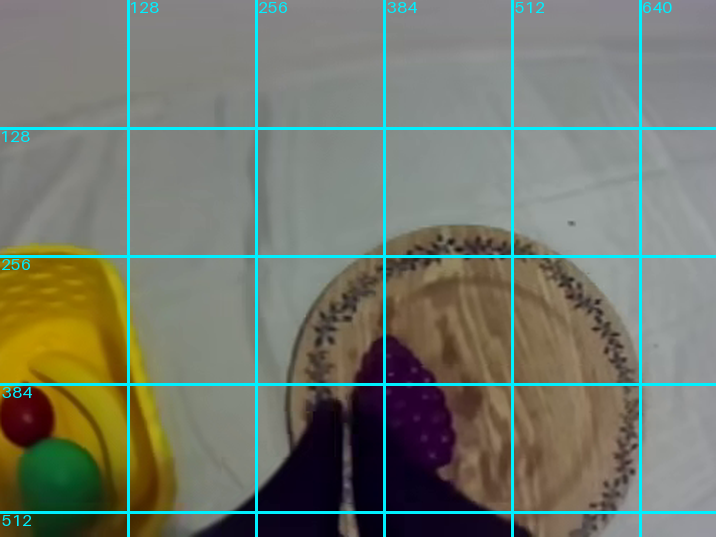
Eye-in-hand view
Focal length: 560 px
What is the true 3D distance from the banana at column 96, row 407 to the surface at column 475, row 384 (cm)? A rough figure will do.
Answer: 32cm
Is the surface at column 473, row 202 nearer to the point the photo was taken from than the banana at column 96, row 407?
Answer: No
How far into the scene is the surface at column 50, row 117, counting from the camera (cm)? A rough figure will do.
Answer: 52cm
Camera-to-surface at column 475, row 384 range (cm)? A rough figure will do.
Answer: 47cm
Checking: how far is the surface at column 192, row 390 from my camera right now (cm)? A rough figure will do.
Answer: 44cm
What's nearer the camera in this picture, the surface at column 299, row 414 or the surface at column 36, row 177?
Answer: The surface at column 299, row 414
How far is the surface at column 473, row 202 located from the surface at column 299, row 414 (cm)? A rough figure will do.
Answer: 28cm
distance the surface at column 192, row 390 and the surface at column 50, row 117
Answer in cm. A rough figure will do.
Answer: 34cm
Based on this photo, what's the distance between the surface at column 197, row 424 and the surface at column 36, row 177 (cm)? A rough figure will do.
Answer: 32cm
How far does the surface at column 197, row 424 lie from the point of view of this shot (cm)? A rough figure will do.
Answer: 43cm
